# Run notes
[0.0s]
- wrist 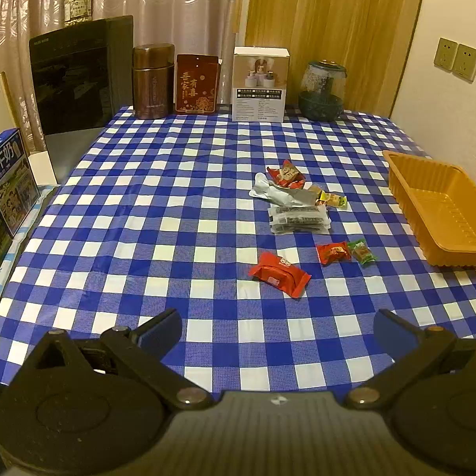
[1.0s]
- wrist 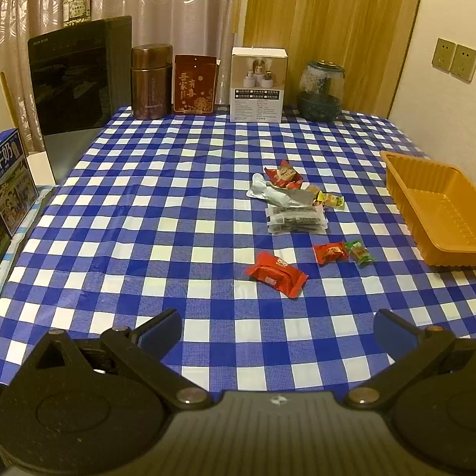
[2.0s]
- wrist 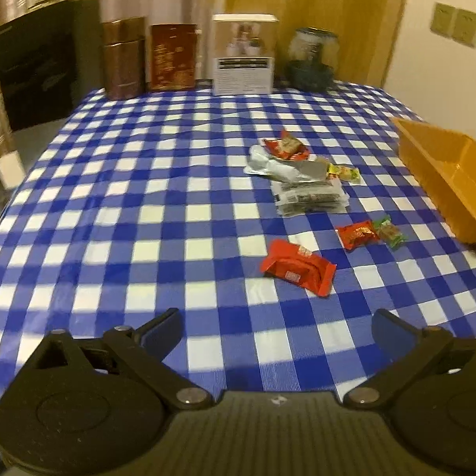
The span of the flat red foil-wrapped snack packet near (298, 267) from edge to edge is 1.3 inches.
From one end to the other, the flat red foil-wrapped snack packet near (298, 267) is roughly 2.6 inches.
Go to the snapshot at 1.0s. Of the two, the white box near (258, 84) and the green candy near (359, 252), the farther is the white box.
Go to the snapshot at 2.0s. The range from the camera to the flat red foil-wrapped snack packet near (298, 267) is 10.4 inches.
